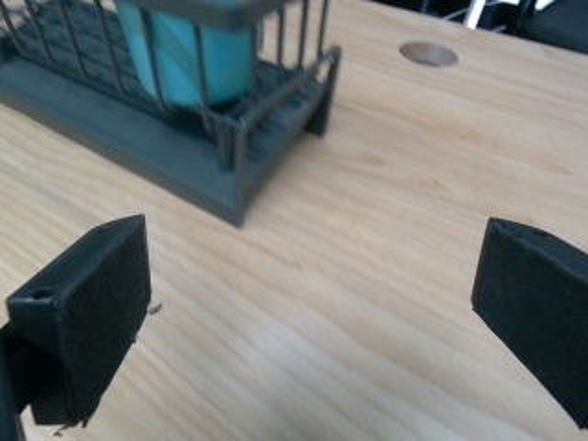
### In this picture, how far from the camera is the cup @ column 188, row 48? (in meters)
The camera is 0.161 m from the cup @ column 188, row 48.

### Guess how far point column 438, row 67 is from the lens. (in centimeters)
I'd estimate 33.5 cm.

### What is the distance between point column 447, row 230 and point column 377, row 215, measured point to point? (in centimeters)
The distance is about 3.5 cm.

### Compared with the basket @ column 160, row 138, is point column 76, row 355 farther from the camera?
no

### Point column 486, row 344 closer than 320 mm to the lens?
yes

